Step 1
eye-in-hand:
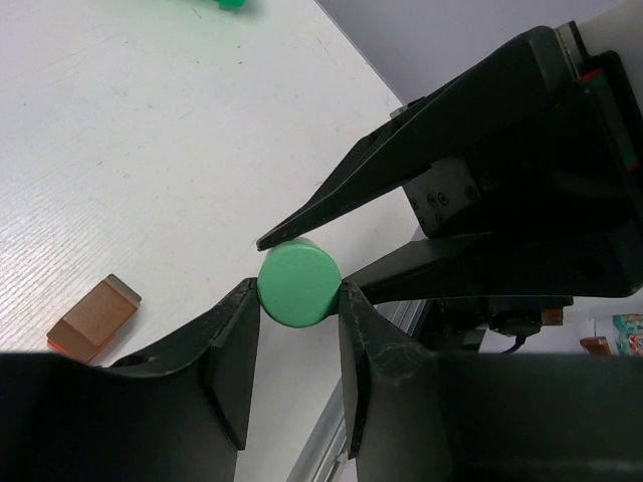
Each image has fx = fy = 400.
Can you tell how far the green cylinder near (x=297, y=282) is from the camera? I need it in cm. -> approx. 14 centimetres
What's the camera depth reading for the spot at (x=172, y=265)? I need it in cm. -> approx. 34 centimetres
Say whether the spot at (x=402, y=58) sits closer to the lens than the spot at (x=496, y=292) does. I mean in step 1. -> nope
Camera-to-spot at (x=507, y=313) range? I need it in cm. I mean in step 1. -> approx. 40 centimetres
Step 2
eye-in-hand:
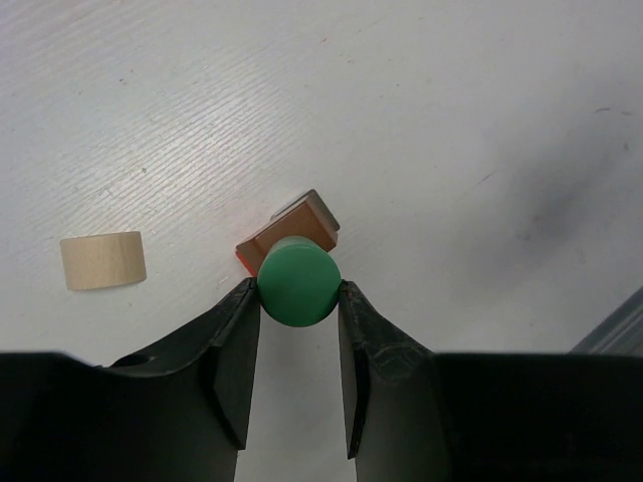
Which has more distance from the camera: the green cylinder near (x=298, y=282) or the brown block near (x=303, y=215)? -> the brown block
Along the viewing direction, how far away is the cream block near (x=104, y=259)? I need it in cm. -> approx. 22 centimetres
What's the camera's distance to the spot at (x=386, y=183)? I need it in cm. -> approx. 27 centimetres
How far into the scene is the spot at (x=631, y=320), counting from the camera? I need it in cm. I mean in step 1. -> approx. 70 centimetres
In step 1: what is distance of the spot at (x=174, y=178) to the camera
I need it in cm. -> approx. 36 centimetres
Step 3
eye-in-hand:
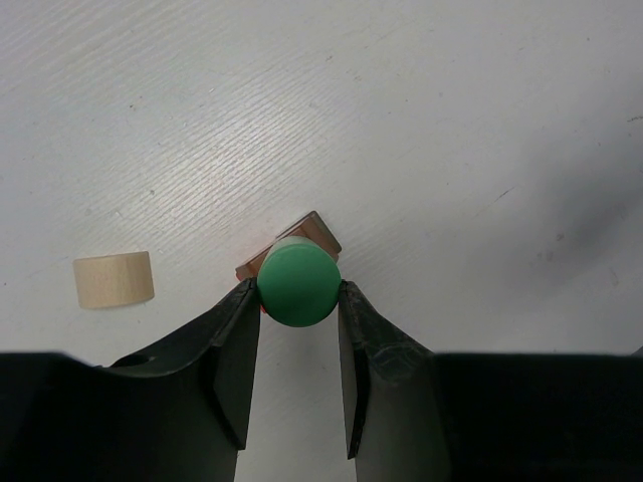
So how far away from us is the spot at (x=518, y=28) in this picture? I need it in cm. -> approx. 27 centimetres
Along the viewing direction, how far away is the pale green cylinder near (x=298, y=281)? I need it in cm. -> approx. 14 centimetres
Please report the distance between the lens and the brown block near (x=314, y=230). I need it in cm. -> approx. 22 centimetres
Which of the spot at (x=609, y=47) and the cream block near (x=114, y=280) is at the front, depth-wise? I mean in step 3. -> the cream block near (x=114, y=280)
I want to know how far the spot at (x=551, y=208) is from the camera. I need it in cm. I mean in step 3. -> approx. 28 centimetres
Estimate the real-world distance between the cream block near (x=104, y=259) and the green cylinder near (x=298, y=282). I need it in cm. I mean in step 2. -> approx. 14 centimetres
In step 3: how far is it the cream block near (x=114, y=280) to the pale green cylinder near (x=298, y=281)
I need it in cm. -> approx. 14 centimetres
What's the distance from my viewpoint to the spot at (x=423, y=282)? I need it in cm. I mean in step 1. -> approx. 15 centimetres
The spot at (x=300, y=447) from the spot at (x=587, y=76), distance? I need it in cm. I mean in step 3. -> approx. 32 centimetres
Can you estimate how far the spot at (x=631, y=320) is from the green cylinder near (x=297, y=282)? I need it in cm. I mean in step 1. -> approx. 82 centimetres
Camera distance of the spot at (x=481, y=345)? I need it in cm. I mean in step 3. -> approx. 28 centimetres
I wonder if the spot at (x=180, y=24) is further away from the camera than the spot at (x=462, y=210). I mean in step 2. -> nope
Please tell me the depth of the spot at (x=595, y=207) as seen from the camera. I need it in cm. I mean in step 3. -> approx. 28 centimetres
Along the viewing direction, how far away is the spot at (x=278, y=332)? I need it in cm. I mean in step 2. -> approx. 26 centimetres
